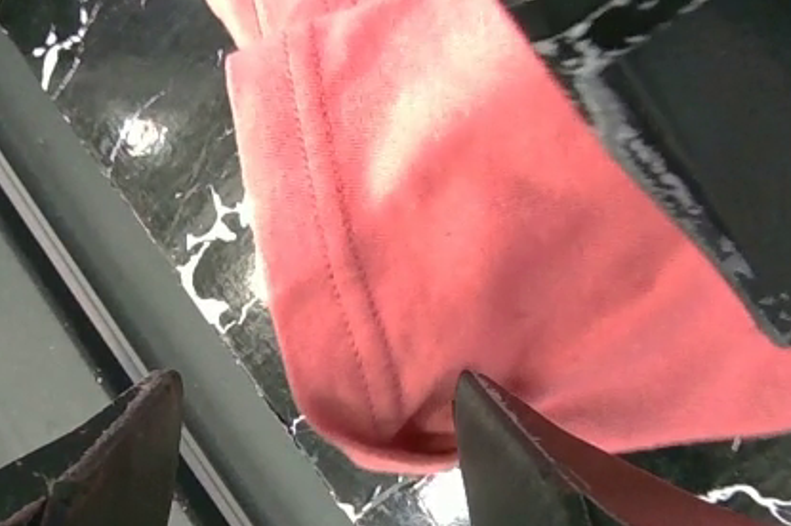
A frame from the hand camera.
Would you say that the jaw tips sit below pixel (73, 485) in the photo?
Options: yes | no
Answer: no
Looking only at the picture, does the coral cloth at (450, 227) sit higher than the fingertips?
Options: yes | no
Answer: yes
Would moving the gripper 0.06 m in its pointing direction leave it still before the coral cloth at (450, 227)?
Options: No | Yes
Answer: No
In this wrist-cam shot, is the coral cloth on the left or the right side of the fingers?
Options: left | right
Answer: right
